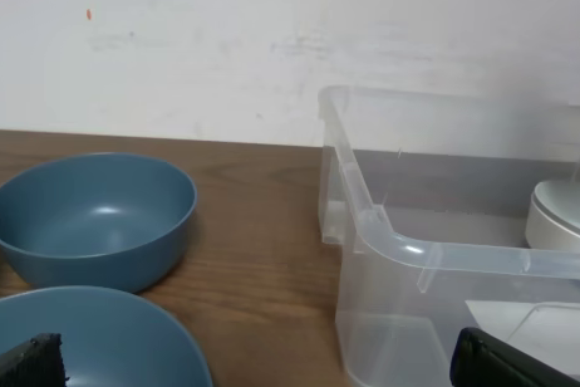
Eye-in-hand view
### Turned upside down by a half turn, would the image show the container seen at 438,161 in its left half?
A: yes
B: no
A: yes

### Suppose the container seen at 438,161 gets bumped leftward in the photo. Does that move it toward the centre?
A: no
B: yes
B: yes

